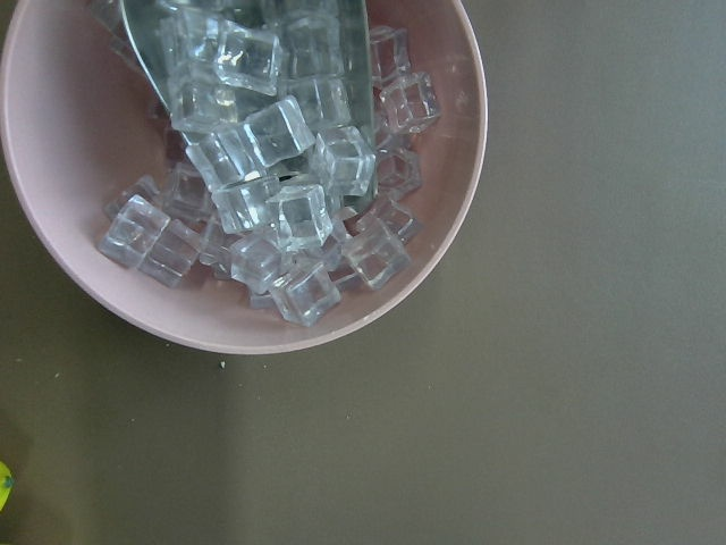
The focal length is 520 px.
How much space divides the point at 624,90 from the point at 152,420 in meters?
0.358

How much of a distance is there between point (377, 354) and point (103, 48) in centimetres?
22.3

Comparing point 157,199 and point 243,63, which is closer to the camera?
point 243,63

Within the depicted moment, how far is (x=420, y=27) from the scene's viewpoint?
0.250 m

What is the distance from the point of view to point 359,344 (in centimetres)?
32.9

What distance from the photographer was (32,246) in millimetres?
311

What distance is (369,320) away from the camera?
0.748 feet

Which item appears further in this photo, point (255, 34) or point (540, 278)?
point (540, 278)

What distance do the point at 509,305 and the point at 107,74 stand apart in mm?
261

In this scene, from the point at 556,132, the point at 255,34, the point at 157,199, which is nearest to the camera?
the point at 255,34

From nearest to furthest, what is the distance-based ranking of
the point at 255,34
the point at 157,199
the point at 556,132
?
1. the point at 255,34
2. the point at 157,199
3. the point at 556,132

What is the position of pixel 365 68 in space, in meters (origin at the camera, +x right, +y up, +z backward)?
(0.001, 0.084, -0.217)

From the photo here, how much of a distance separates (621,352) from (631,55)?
0.615 feet

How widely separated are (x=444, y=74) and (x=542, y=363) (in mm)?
194

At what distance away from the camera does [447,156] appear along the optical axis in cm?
25.8

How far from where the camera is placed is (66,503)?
0.325m

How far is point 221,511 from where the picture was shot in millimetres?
332

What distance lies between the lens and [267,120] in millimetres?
219

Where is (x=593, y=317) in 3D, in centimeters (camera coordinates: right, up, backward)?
(14.8, -3.0, -33.8)

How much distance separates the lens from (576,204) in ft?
1.084

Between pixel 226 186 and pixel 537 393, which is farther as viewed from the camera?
pixel 537 393

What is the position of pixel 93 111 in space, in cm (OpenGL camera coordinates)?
(-13.3, 7.8, -25.7)
